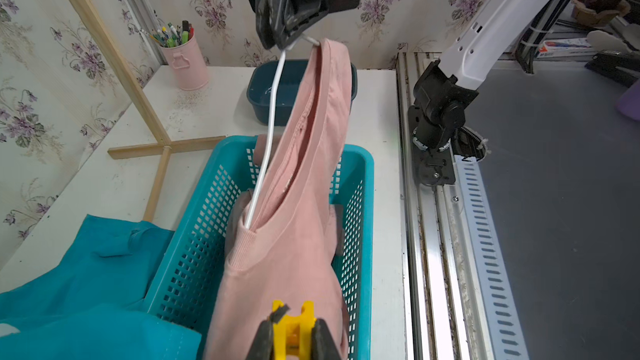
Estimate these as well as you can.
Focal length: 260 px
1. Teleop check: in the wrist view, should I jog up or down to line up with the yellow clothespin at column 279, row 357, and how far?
Down 0.4cm.
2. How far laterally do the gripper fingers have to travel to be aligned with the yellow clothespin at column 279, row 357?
Left 0.6cm.
